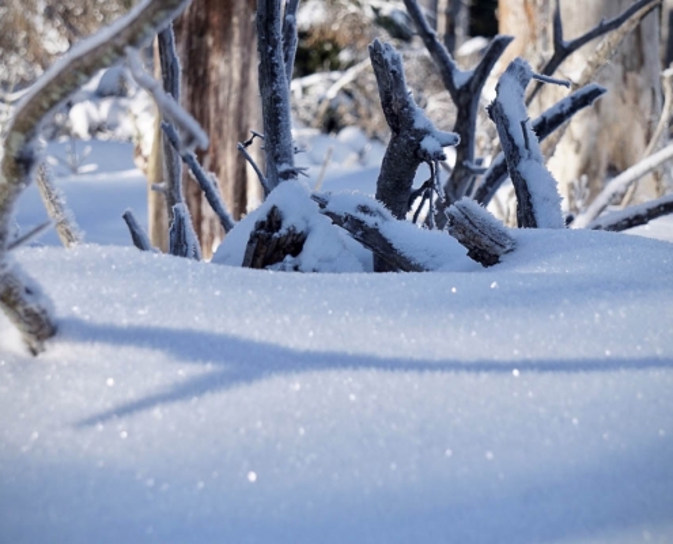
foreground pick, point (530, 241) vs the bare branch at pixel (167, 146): point (530, 241)
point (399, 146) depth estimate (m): 2.51
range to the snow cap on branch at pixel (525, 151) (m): 2.60
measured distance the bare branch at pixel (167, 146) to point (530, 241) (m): 1.10
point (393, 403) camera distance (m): 1.79
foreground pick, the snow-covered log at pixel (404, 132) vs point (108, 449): point (108, 449)
